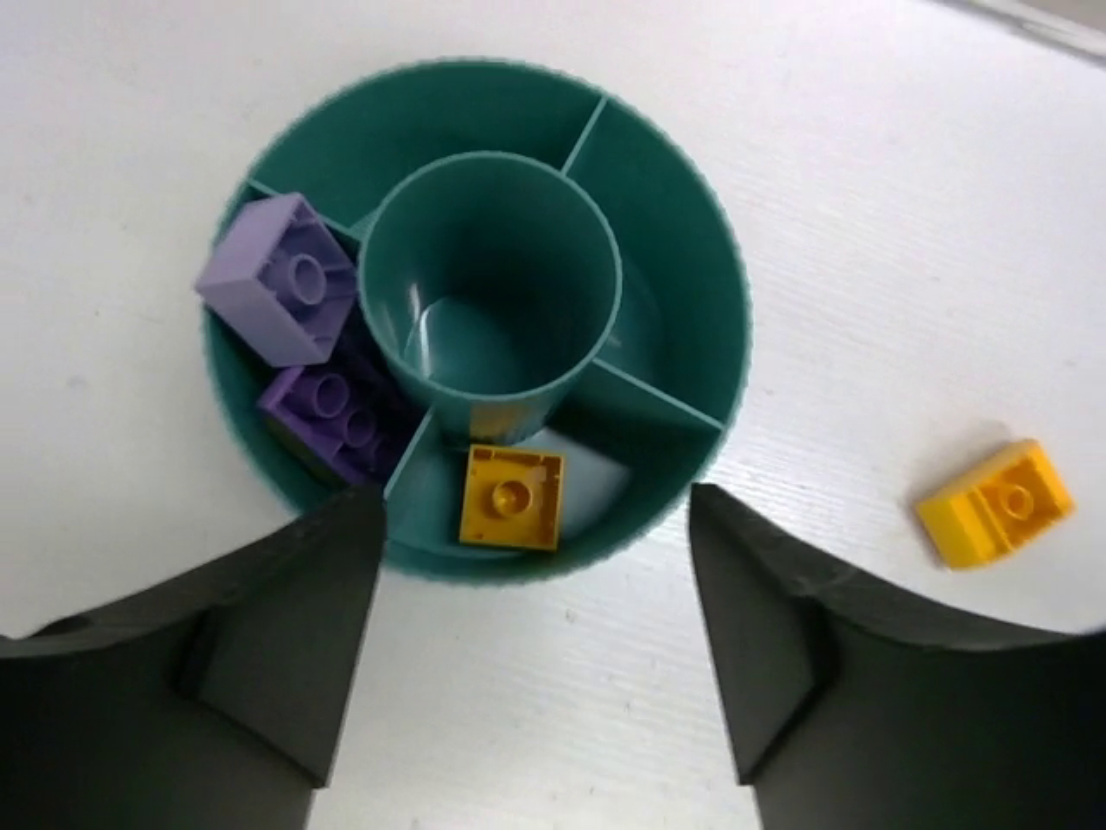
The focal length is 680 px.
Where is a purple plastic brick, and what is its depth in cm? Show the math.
Location: (279, 280)
Edges: (237, 332), (331, 237)
Size in the image = sqrt((331 - 237)^2 + (332 - 237)^2) = 134 px
Actual size ≈ 3.5 cm
Depth = focal length * actual size / size in the image = 680 * 3.5 / 134 = 17.8 cm
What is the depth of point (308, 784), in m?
0.11
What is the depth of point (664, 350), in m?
0.24
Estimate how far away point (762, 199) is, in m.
0.31
